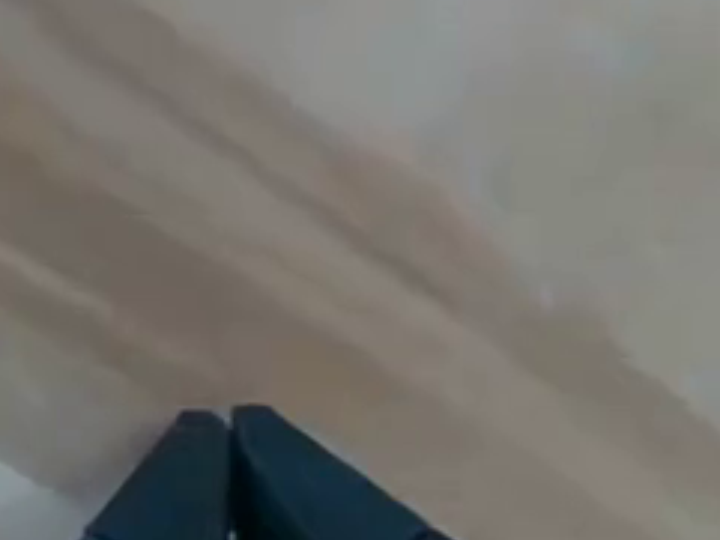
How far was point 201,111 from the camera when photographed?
0.10 m

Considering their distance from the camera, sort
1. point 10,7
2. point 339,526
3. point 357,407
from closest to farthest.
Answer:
point 339,526, point 10,7, point 357,407

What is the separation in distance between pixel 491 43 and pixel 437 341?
34mm

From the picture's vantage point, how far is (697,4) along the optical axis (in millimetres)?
111

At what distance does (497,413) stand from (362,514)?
0.147 ft

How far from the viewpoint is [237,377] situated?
0.11 m

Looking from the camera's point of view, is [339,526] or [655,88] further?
[655,88]

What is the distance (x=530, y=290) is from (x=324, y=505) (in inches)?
1.83

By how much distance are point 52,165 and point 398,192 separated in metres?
0.04

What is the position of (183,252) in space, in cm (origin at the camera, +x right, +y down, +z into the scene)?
(-2.0, -0.2, 10.8)

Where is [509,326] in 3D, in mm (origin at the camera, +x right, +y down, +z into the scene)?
(16, 7, 118)

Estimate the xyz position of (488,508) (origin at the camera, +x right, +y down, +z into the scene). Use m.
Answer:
(0.015, 0.029, 0.124)

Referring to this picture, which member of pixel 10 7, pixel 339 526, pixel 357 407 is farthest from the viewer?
pixel 357 407

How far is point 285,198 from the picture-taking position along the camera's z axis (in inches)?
4.28

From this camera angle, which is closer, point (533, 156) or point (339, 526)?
point (339, 526)

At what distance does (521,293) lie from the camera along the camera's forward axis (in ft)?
0.38

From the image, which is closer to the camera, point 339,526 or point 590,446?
point 339,526

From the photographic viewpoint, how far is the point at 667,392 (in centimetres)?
12.4

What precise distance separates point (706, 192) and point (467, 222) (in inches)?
1.04

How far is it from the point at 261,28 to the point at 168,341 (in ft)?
0.12

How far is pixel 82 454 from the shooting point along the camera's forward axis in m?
0.11

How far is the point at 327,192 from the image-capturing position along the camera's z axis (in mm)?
109

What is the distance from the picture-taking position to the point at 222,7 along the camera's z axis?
0.10 m
